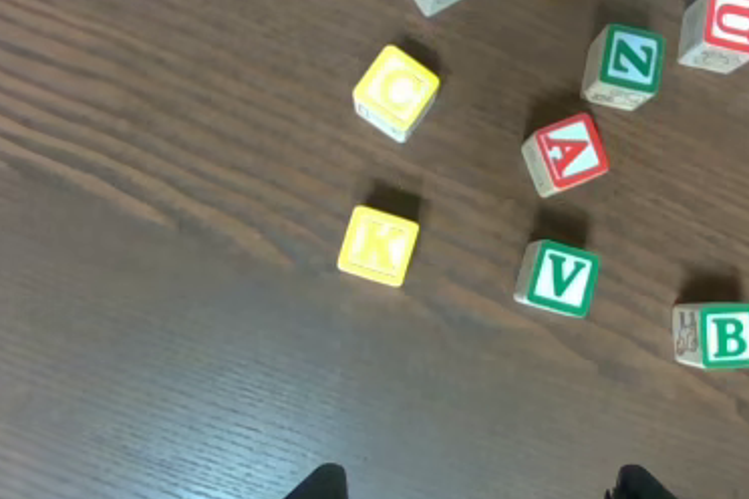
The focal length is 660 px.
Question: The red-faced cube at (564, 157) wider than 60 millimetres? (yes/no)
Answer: no

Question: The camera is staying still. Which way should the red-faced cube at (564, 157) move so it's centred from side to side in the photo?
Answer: left

